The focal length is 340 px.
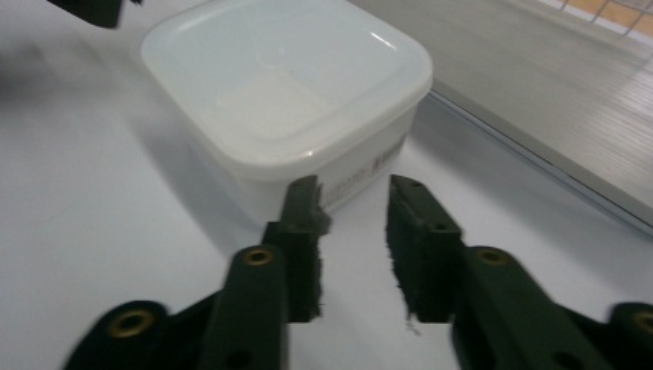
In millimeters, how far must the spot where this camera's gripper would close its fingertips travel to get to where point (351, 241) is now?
67

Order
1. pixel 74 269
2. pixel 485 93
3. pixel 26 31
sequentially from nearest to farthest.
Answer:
pixel 74 269, pixel 485 93, pixel 26 31

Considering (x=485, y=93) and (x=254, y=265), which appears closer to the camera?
(x=254, y=265)

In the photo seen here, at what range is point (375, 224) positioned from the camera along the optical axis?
0.595 feet

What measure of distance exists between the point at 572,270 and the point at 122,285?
0.729ft

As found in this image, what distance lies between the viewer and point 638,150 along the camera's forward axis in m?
0.190

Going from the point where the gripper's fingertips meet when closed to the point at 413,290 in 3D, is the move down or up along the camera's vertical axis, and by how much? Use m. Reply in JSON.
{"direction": "down", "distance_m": 0.018}

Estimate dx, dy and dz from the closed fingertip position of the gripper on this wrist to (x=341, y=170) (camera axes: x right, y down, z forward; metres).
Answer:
(-0.002, -0.013, 0.041)

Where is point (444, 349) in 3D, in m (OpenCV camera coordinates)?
(0.052, 0.072, 0.147)

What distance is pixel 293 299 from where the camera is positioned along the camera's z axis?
7.6 centimetres

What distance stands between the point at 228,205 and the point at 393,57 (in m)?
0.116

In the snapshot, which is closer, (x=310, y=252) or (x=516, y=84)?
(x=310, y=252)

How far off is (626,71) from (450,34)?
12.1 cm

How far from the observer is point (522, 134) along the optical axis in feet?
0.654

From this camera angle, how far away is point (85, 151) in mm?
207

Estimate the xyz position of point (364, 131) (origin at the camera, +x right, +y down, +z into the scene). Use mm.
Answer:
(16, -22, 137)

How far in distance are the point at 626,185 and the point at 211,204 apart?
0.734 ft

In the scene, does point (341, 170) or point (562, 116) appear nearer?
point (341, 170)

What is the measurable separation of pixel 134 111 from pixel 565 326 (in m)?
0.254

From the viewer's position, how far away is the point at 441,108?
9.10 inches

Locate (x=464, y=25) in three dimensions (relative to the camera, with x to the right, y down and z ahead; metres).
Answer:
(0.109, -0.125, 0.261)

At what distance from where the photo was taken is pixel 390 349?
0.147 m

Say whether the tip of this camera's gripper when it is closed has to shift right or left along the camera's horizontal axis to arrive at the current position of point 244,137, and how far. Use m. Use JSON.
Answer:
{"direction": "left", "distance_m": 0.040}

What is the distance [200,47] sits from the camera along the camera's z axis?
0.558 ft

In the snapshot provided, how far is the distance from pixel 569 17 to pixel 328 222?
26.7cm

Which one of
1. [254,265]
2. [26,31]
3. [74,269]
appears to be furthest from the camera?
[26,31]

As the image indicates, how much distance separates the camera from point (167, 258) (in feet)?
0.556
